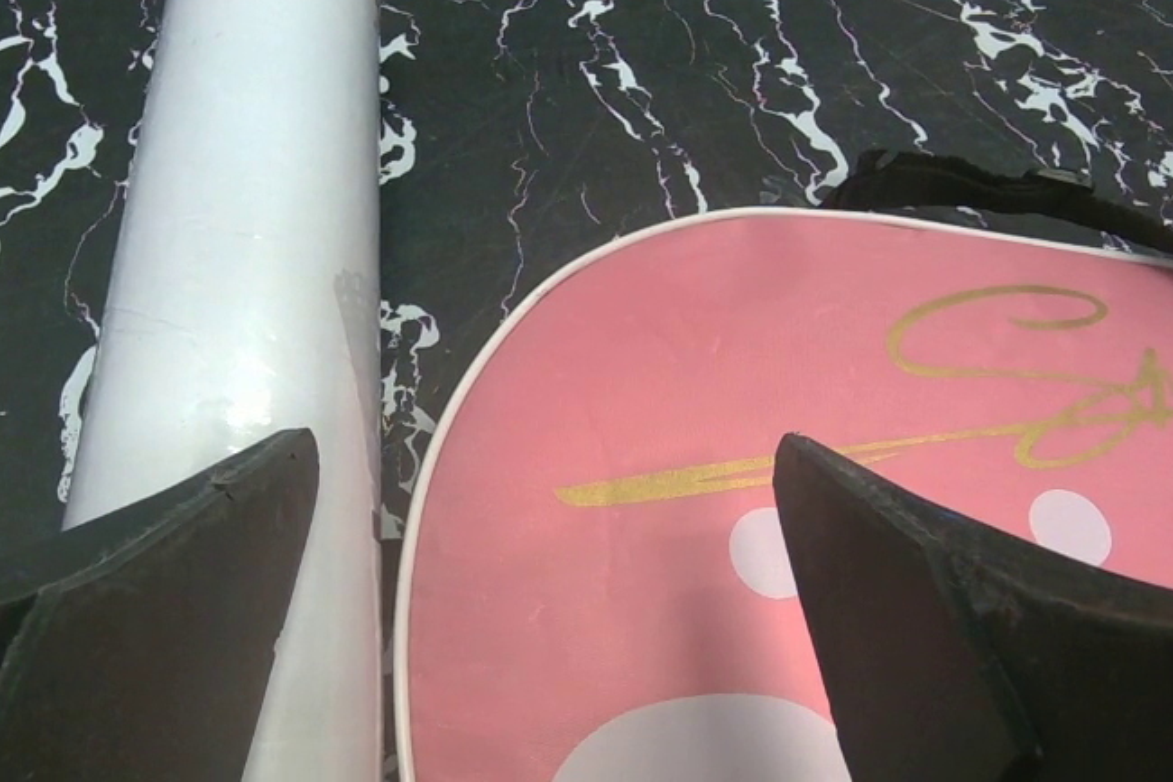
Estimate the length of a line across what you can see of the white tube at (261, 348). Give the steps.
Physical span ≈ 6.4 cm
Edges: (99, 348), (375, 348)
Apparent span = 375 - 99 = 276 px
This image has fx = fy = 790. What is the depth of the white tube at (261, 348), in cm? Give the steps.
Distance from the camera = focal length · physical span / apparent span = 790 · 6.4 / 276 = 18.3 cm
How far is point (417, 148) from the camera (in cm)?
27.2
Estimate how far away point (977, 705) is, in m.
0.079
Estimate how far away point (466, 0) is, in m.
0.311
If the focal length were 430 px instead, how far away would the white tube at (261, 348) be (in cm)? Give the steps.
Distance from the camera = focal length · physical span / apparent span = 430 · 6.4 / 276 = 10.0 cm
